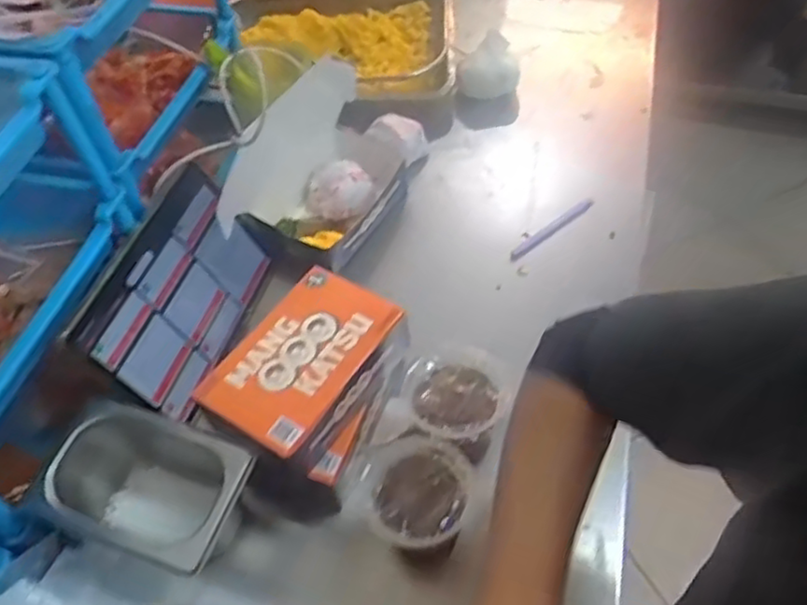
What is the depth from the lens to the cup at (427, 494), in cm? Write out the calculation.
Edge pixels: (419, 436), (419, 553)
Physical size across the line of sight ~ 9.3 cm
Size in the image = 553 - 436 = 117 px
Focal length ~ 690 px
Depth = focal length * physical size / size in the image = 690 * 9.3 / 117 = 54.8 cm
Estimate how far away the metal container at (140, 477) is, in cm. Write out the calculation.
Edge pixels: (54, 453), (230, 519)
Physical size across the line of sight ~ 16.4 cm
Size in the image = sqrt((230 - 54)**2 + (519 - 453)**2) = 188 px
Depth = focal length * physical size / size in the image = 690 * 16.4 / 188 = 60.2 cm
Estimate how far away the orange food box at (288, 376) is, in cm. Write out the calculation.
Edge pixels: (367, 288), (262, 447)
Physical size across the line of sight ~ 17.3 cm
Size in the image = sqrt((367 - 262)**2 + (447 - 288)**2) = 191 px
Depth = focal length * physical size / size in the image = 690 * 17.3 / 191 = 62.5 cm
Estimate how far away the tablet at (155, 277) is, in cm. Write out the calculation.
Edge pixels: (212, 180), (93, 360)
Physical size across the line of sight ~ 22.4 cm
Size in the image = sqrt((212 - 93)**2 + (360 - 180)**2) = 216 px
Depth = focal length * physical size / size in the image = 690 * 22.4 / 216 = 71.6 cm
